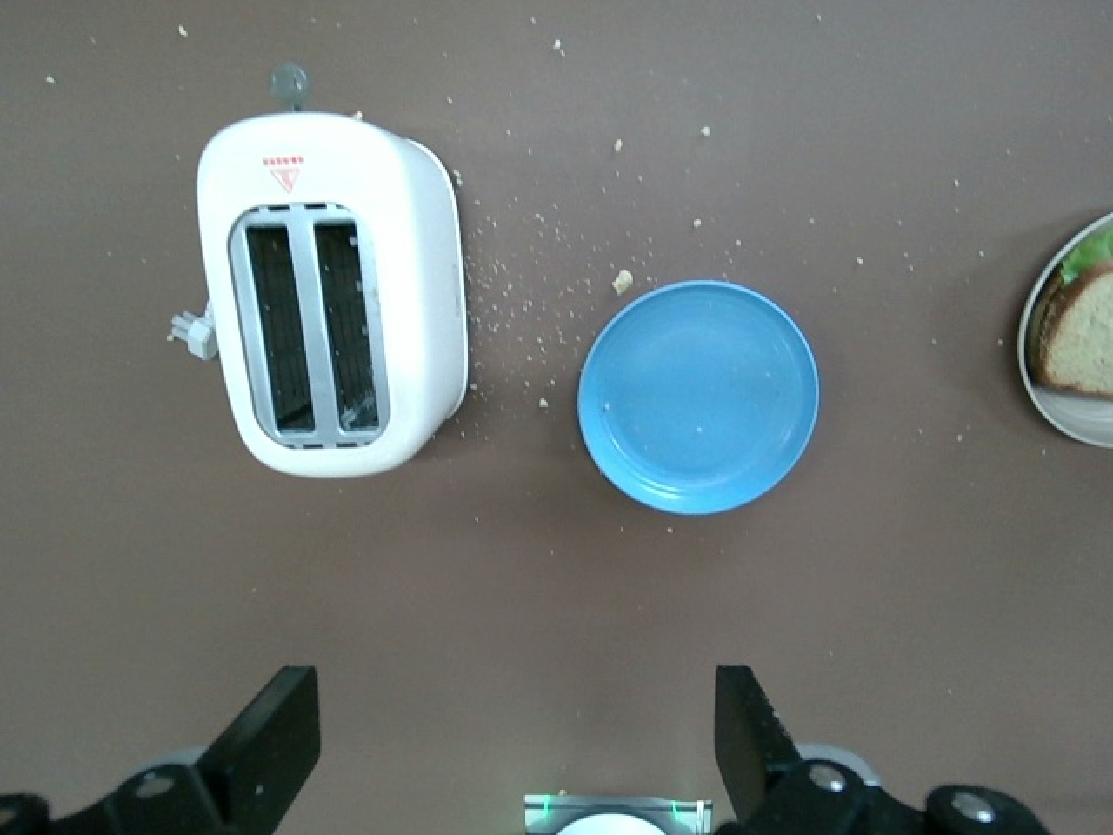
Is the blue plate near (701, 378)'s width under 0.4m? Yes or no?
yes
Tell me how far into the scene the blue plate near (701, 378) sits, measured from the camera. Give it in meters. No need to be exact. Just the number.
0.57
